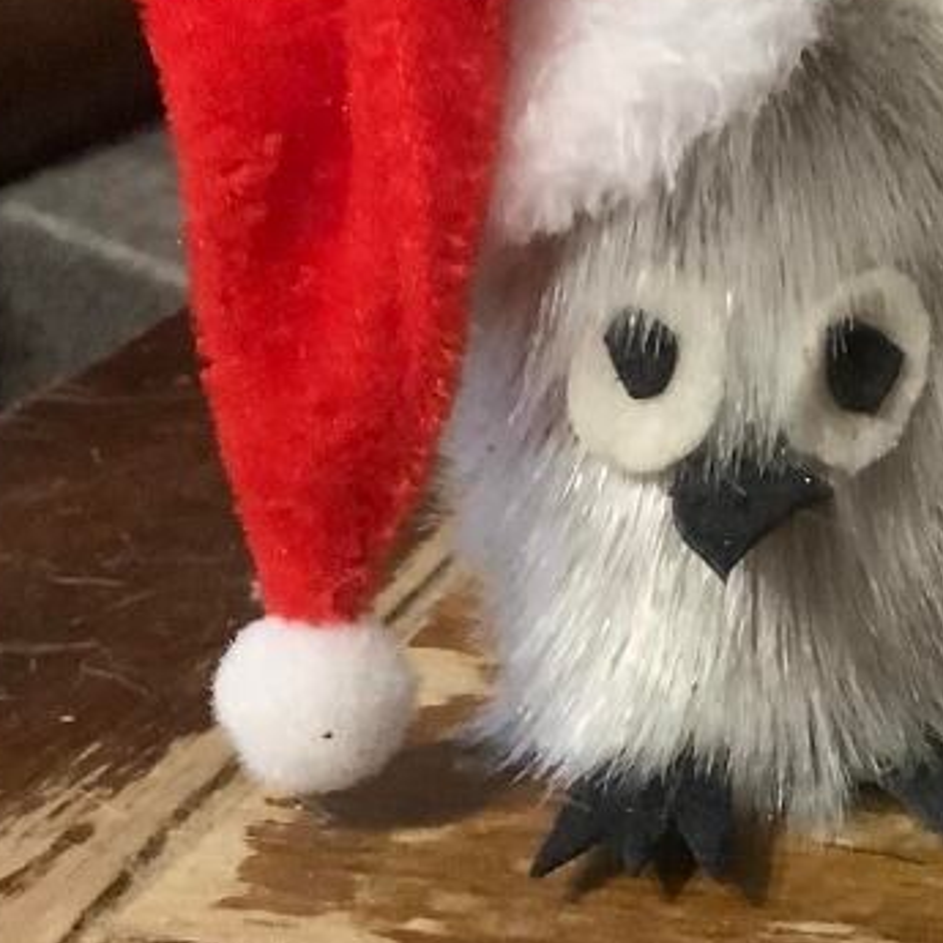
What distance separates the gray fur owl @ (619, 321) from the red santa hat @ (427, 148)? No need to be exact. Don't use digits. twenty-two millimetres
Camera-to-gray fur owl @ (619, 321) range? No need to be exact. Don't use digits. two hundred seventy millimetres
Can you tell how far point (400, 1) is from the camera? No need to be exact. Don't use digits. two hundred sixty-one millimetres
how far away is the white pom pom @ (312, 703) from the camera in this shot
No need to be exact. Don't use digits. two hundred seventy-six millimetres
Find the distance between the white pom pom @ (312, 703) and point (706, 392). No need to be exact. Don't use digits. forty-three millimetres
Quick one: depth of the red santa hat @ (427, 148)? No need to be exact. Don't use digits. two hundred sixty-one millimetres
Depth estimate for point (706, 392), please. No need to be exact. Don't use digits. two hundred sixty-eight millimetres
